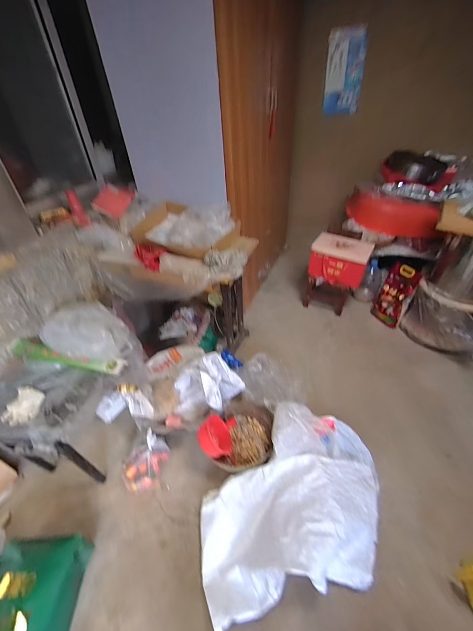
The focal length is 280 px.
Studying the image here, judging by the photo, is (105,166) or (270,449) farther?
(105,166)

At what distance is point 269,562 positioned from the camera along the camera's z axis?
0.936 metres

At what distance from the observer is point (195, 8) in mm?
1104

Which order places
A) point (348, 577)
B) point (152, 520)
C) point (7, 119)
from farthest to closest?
point (7, 119)
point (152, 520)
point (348, 577)

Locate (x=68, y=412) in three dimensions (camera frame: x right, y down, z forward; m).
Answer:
(-0.606, 0.349, 0.993)

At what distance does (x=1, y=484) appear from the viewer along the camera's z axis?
1208mm

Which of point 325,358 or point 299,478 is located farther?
point 325,358

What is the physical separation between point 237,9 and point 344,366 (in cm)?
180.4

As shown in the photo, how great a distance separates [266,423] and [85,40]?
2164mm

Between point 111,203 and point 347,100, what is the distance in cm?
204.5

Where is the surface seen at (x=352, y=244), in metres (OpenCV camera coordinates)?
(0.819, -0.506, 1.952)

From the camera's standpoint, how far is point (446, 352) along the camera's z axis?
1823mm

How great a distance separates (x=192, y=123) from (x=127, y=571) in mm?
1966

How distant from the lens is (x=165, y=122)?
1.414m

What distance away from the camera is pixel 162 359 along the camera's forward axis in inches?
66.51

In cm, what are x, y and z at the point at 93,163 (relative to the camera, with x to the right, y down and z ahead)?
(-76.8, -82.0, 148.3)

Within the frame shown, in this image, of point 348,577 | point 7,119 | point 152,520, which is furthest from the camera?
point 7,119

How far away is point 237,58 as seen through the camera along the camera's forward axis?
125.8 centimetres

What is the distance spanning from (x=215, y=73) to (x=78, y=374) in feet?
4.579

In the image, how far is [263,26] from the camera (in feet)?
4.575

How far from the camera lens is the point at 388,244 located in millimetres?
2183

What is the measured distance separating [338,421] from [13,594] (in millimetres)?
1327

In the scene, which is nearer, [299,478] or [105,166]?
[299,478]
